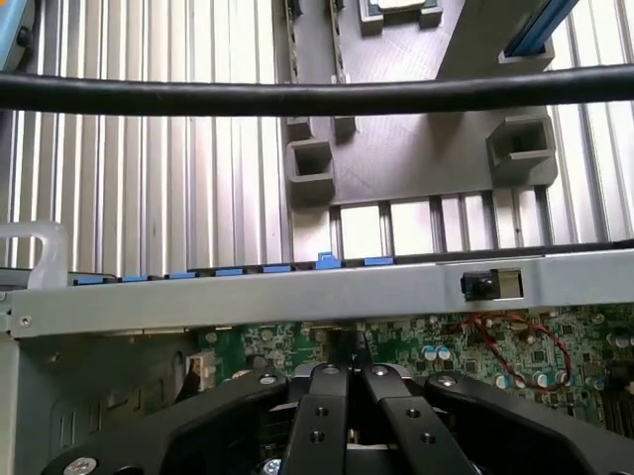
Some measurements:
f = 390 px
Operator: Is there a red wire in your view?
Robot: Yes, there is.
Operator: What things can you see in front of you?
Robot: I can see a metal case with a green circuit board and a red wire, a thick black cable, a grey fixture with block-shaped holders, and my black gripper.
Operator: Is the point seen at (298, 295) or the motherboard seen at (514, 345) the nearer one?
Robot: The point seen at (298, 295).
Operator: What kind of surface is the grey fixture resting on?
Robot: It rests on a silvery metal surface with long parallel grooves.
